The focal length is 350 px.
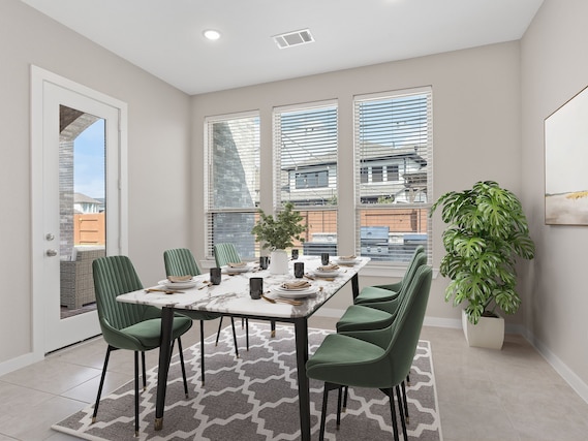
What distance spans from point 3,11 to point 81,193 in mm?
1511

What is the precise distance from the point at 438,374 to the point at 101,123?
384 centimetres

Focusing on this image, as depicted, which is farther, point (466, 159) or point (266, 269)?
point (466, 159)

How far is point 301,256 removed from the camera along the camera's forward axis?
368 centimetres

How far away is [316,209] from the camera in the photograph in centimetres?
443

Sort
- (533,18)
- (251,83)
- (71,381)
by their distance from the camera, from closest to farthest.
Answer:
(71,381), (533,18), (251,83)

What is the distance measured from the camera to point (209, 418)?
2.02 meters

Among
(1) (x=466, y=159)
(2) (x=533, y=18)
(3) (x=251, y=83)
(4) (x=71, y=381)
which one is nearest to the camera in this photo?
(4) (x=71, y=381)

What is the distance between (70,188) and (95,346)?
1.48 metres

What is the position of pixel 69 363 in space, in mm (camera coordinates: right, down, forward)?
(-1829, 1163, 2861)

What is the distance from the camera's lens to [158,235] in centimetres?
437

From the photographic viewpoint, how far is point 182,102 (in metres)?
4.86

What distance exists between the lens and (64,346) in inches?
125

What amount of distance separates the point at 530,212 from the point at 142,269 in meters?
4.12

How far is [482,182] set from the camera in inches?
135

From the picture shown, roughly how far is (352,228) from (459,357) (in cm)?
178

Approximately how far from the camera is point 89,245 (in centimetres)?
341

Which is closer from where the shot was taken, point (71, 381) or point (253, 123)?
point (71, 381)

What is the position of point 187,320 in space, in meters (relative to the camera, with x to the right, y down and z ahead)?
(-0.70, 0.66, 2.32)

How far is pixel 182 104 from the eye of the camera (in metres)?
4.86

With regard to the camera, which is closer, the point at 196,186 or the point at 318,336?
the point at 318,336

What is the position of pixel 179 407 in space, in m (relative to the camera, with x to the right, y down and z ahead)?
(-0.70, 1.14, 2.14)

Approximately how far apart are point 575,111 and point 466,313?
180 centimetres
